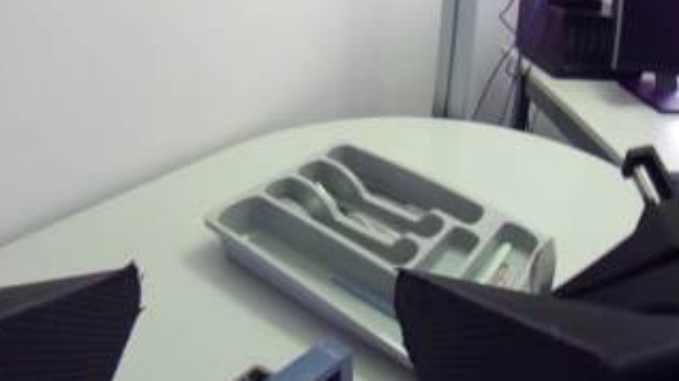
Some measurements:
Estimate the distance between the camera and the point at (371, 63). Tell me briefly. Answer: Its depth is about 44.6 inches.
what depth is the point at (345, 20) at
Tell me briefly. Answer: Roughly 39.6 inches.
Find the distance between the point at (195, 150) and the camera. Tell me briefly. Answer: 32.8 inches or so.
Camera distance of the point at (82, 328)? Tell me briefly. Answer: Its depth is about 2.9 inches.
